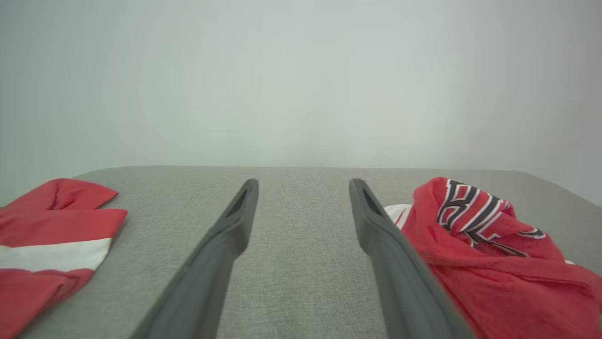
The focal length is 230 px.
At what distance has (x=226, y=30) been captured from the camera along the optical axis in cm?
46.0

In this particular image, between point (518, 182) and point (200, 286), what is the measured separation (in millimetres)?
621

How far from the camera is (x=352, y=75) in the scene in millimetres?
528

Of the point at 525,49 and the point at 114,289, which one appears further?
the point at 525,49

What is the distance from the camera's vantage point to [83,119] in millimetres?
482

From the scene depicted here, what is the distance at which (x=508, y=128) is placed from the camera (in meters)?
0.641

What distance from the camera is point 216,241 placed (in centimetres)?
7.4

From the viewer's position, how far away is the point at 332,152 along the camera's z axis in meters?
0.595

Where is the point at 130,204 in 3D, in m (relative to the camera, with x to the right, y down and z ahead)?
(-0.212, 0.054, 0.285)

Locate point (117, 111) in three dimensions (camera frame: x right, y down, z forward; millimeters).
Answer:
(-389, -107, 487)

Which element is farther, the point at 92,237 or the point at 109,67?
the point at 109,67

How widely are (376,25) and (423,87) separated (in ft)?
0.631

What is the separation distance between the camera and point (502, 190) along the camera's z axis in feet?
1.334

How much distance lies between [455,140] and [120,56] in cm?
82.5

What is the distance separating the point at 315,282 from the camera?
7.99 inches

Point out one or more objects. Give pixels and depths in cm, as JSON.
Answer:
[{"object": "garment", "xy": [493, 263], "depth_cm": 16.2}, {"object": "red cloth", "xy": [51, 236], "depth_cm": 20.0}]

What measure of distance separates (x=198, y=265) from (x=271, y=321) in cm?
14.2

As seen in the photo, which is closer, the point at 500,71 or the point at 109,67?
the point at 109,67
